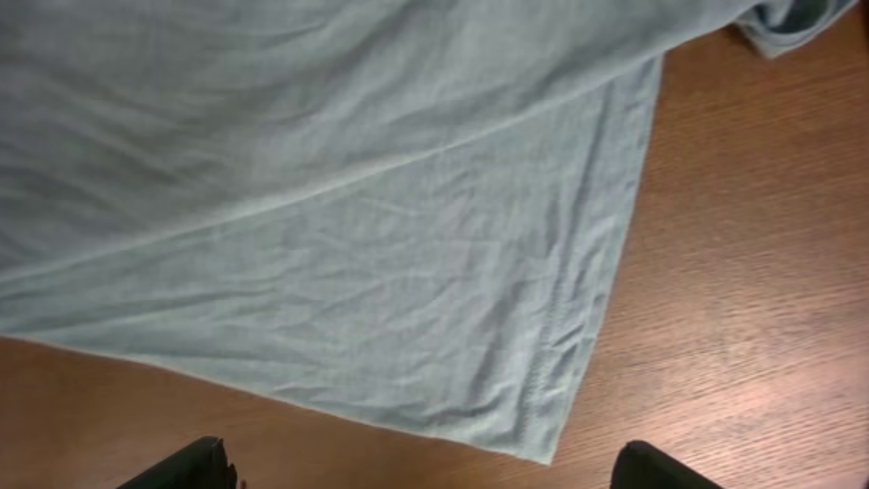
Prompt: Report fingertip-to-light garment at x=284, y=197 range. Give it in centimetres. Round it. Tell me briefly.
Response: About 20 cm straight-line.

